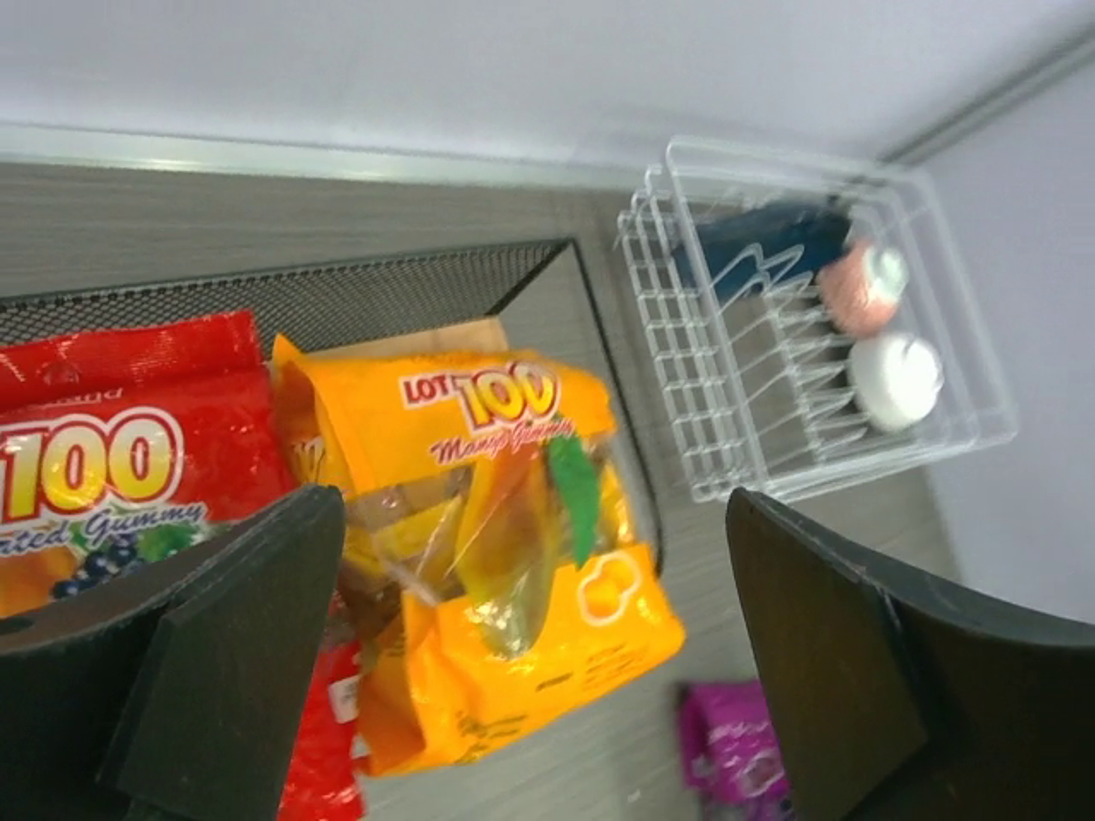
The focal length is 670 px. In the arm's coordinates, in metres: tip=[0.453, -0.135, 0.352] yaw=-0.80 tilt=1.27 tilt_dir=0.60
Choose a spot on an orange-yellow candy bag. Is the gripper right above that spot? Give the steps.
Orange-yellow candy bag: at (507, 637)
Spot straight below the gripper: (412, 549)
Offset right in the picture ≈ 0.032 m
Offset up in the picture ≈ -0.027 m
Picture right, in the arm's axes = (cos(yaw), sin(yaw)) = (cos(-0.80), sin(-0.80)) = (0.697, -0.717)
Picture up, in the arm's axes = (-sin(yaw), cos(yaw)) = (0.717, 0.697)
Move = offset right × picture right + offset up × picture up = 0.032 × (0.697, -0.717) + (-0.027) × (0.717, 0.697) = (0.003, -0.042) m
Goal = tip + move = (0.453, -0.135) + (0.003, -0.042) = (0.456, -0.177) m
Length of the move = √(0.003² + (-0.042)²) = 0.042 m
Lined up (within 0.02 m)? 0.042 ≥ 0.02, so no
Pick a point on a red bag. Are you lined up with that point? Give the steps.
Red bag: at (139, 443)
Spot straight below the gripper: (412, 549)
Offset right in the picture ≈ -0.084 m
Offset up in the picture ≈ 0.028 m
Picture right, in the arm's axes = (cos(yaw), sin(yaw)) = (cos(-0.80), sin(-0.80)) = (0.697, -0.717)
Picture up, in the arm's axes = (-sin(yaw), cos(yaw)) = (0.717, 0.697)
Move = offset right × picture right + offset up × picture up = -0.084 × (0.697, -0.717) + 0.028 × (0.717, 0.697) = (-0.038, 0.080) m
Goal = tip + move = (0.453, -0.135) + (-0.038, 0.080) = (0.415, -0.055) m
Length of the move = √((-0.038)² + 0.080²) = 0.089 m
Lined up (within 0.02 m)? 0.089 ≥ 0.02, so no
